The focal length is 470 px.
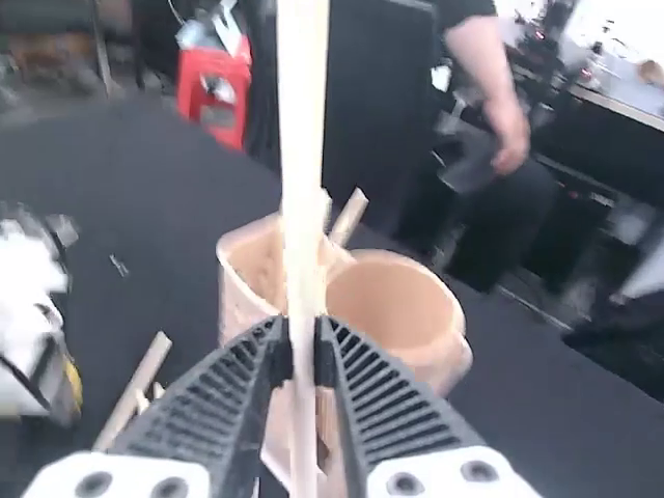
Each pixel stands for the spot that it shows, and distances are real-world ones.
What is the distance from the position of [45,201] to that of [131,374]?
0.240 m

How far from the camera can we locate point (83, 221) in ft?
1.607

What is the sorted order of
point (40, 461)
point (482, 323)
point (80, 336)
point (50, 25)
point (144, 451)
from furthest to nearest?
point (50, 25) → point (482, 323) → point (80, 336) → point (40, 461) → point (144, 451)

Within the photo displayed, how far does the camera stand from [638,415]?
0.427 m

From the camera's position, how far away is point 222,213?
53.3cm

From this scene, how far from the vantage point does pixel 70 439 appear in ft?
1.088

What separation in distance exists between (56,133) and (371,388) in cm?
62.7

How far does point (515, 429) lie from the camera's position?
39.7cm

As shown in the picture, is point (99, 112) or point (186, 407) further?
point (99, 112)

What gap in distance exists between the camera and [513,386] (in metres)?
0.428

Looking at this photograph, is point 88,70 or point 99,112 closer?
point 99,112

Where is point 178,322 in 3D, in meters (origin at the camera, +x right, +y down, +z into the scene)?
(-0.130, 0.071, 0.417)

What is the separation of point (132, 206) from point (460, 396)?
38.6 cm

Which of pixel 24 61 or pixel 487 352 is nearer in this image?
pixel 487 352

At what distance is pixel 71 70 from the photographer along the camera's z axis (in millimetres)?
1945

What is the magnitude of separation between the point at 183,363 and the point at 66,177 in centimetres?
28.6

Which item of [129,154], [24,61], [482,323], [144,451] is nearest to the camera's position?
[144,451]

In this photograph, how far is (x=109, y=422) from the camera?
1.135ft

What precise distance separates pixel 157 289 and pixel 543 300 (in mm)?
1358

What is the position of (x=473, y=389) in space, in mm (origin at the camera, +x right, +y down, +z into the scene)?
(130, 130, 418)

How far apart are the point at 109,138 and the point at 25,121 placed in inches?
4.17

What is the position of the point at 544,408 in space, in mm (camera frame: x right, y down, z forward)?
(192, 146, 417)

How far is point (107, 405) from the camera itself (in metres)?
0.354
